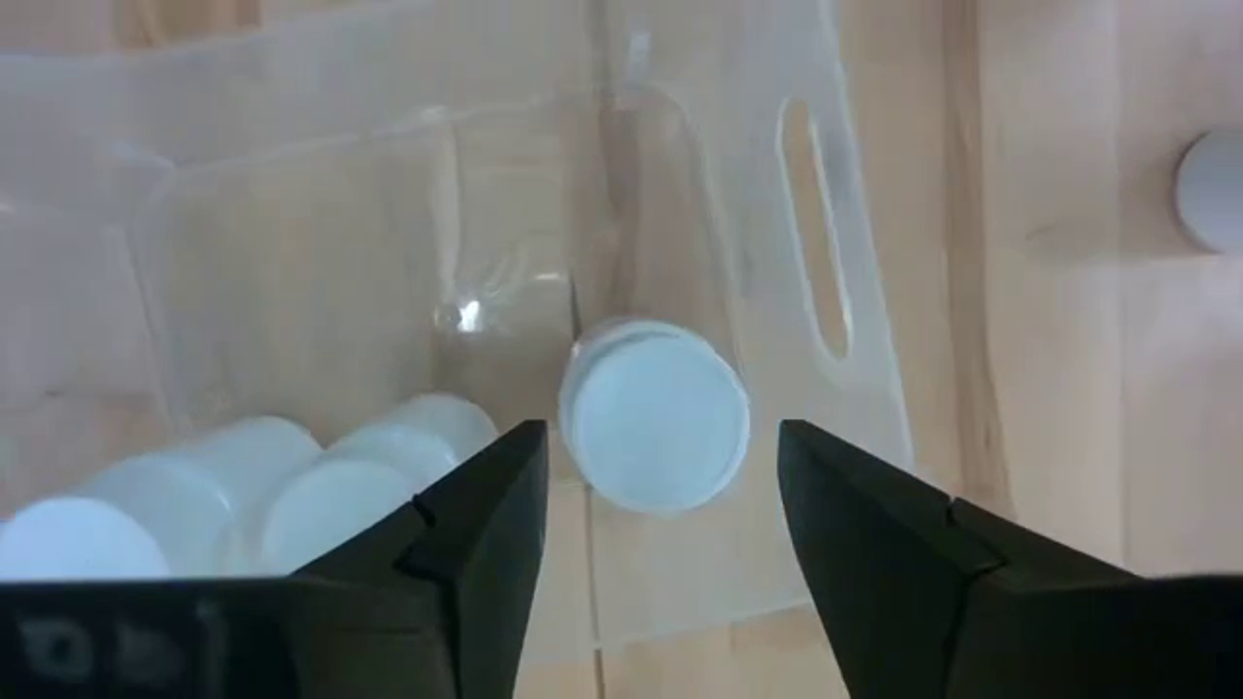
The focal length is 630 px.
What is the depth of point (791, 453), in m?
0.101
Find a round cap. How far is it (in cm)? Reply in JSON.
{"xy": [653, 408], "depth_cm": 12.4}
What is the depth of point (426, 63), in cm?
19.3
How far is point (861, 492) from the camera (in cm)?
7.9
